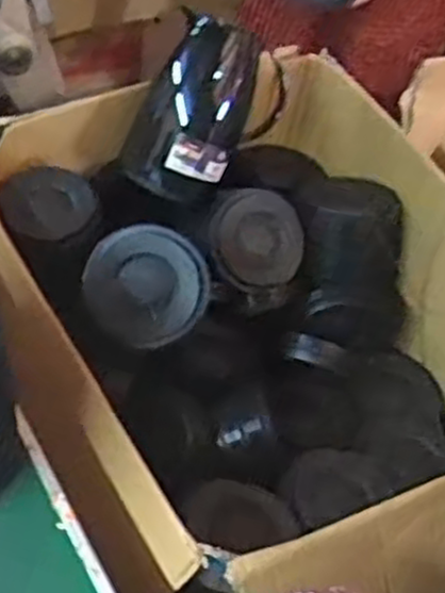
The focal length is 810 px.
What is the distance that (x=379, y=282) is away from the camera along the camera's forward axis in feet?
3.52

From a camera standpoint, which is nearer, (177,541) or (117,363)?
(177,541)

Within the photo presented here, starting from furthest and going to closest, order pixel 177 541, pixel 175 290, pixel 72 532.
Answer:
pixel 175 290 → pixel 177 541 → pixel 72 532

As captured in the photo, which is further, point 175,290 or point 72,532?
point 175,290

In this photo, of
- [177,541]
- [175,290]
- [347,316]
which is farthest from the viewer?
[347,316]

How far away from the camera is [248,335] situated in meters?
0.95

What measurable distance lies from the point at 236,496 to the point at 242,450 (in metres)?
0.05

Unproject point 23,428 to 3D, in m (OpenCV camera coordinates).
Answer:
(-0.160, 0.107, 0.635)

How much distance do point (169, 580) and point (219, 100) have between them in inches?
28.15

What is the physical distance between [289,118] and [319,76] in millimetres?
76

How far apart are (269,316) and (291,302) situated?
3.6cm

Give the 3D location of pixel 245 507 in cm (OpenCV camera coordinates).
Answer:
(2.3, 21.2, 80.4)

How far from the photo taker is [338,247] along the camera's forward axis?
3.483 feet

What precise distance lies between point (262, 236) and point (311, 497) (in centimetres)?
34.6

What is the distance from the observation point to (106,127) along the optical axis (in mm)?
1050

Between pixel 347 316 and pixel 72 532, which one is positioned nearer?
pixel 72 532

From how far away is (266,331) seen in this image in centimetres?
97.1

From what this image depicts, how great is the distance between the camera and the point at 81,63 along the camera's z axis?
2036 millimetres

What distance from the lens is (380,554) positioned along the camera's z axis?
669 mm

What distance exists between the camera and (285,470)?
841 millimetres

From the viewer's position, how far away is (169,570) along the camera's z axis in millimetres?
636

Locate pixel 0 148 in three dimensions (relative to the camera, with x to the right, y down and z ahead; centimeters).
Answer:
(-26.3, -17.4, 95.0)

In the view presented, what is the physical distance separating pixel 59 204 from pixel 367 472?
47.2cm
